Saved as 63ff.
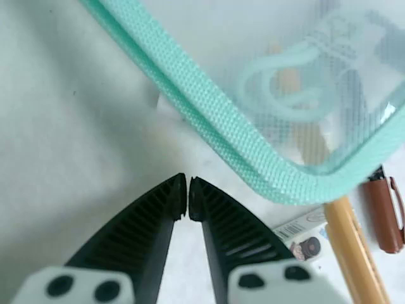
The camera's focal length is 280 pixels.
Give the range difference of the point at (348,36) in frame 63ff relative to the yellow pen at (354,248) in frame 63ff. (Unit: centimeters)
roughly 3.2 centimeters

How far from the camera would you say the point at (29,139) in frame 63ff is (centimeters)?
roughly 14.7 centimeters

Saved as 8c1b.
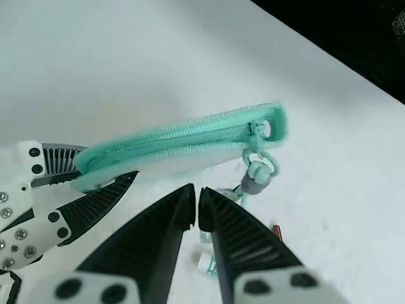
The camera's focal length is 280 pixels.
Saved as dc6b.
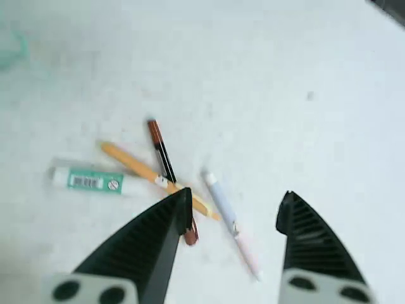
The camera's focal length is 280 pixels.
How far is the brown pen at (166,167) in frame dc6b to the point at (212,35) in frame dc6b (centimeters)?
roughly 16.7 centimeters

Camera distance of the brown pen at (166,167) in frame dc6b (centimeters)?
roughly 30.7 centimeters

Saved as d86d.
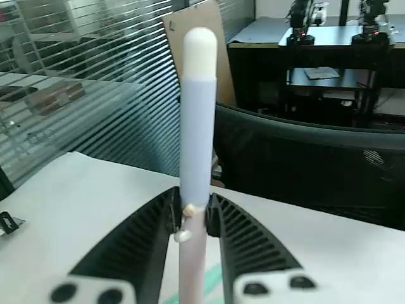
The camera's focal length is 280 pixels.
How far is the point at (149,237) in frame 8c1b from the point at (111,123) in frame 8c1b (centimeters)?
roughly 30.5 centimeters

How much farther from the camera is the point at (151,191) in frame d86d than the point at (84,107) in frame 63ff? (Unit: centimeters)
49.2 centimeters

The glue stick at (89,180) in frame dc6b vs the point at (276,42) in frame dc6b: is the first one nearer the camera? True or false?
true

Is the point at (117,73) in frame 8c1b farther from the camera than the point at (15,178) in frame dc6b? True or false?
true

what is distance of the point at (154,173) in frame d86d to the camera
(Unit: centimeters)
roughly 69.5 centimeters

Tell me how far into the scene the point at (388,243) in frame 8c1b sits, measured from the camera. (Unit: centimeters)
roughly 37.4 centimeters

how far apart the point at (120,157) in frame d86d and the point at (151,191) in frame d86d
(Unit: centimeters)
roughly 40.6 centimeters

